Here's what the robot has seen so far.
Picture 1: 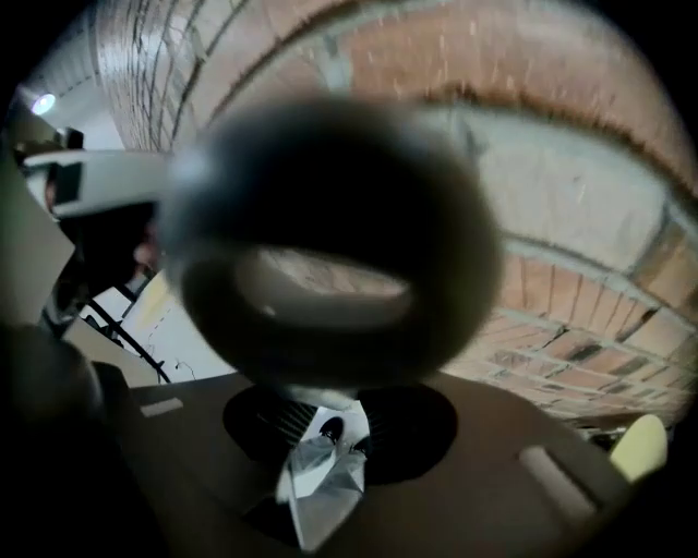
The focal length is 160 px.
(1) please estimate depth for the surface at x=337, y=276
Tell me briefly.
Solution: 20.0 cm from the camera.
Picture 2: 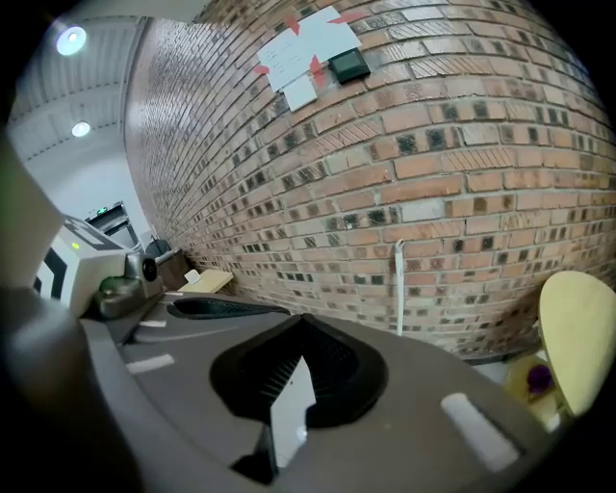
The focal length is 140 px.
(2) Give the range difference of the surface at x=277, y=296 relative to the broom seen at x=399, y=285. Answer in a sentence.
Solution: The surface at x=277, y=296 is 48.3 cm farther back.
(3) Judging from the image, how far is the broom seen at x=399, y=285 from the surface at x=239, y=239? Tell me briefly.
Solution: Approximately 80.7 cm.
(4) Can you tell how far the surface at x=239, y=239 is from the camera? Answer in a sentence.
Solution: It's roughly 79.4 cm from the lens.
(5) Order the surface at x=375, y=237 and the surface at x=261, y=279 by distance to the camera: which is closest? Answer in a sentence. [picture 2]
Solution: The surface at x=375, y=237 is closest.
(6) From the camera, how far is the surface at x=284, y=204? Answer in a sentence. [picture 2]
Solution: The surface at x=284, y=204 sits about 53.6 cm away.
